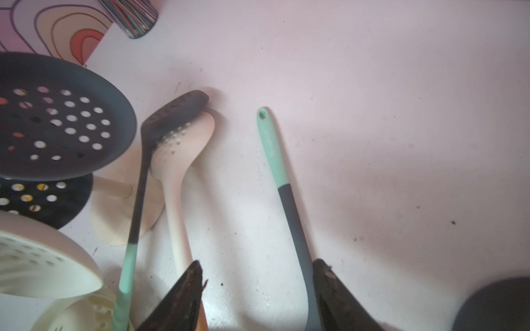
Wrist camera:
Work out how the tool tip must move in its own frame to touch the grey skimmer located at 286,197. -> 1.3 in to the right, 1.3 in down, 4.2 in forward
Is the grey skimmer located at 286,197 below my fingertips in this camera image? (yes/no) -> no
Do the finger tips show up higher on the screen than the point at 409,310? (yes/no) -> yes
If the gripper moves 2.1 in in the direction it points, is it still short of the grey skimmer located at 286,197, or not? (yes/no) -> yes
